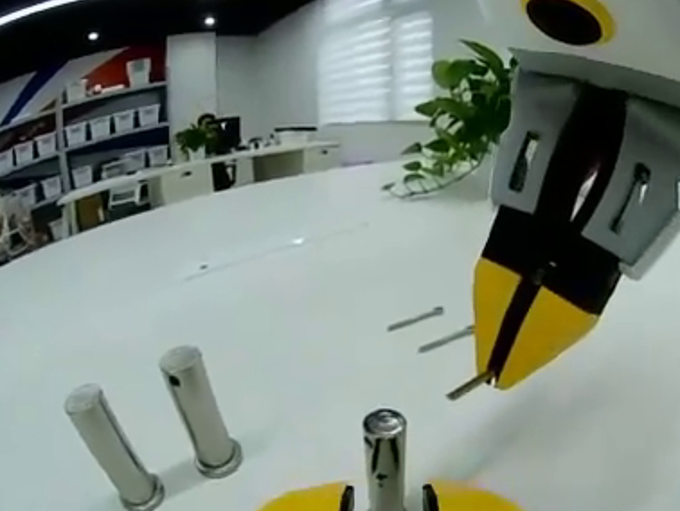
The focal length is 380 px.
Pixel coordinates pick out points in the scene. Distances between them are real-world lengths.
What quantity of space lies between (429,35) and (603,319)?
3191mm

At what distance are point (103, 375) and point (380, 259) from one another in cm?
30.0

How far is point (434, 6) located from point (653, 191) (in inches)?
132.16

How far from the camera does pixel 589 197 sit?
4.43 inches

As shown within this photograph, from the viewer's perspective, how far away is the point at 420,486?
0.145m

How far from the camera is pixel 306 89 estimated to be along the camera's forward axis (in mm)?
4322

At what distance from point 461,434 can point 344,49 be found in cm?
416.6

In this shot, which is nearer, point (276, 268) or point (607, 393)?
point (607, 393)

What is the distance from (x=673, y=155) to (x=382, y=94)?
3604 millimetres

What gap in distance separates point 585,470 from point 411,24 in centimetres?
353.8

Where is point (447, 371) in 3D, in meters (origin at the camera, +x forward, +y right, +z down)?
(0.224, 0.067, 0.072)

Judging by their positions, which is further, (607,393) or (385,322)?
(385,322)

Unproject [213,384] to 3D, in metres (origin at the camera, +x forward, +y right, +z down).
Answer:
(0.229, -0.084, 0.080)

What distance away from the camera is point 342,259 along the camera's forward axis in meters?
0.426

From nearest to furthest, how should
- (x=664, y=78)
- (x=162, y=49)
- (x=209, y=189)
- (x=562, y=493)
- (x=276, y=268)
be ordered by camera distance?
(x=664, y=78), (x=562, y=493), (x=276, y=268), (x=209, y=189), (x=162, y=49)

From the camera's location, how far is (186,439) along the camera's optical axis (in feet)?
0.595

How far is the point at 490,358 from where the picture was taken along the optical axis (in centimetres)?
13.4

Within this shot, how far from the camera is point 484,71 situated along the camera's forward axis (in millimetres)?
733

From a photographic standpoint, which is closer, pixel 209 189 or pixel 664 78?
pixel 664 78

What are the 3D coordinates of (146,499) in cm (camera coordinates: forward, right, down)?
(13.7, -9.7, 11.0)

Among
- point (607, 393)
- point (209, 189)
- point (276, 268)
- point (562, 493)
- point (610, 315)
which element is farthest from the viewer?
point (209, 189)

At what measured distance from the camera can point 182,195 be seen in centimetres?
268.4

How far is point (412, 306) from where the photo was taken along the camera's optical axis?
31.1 cm
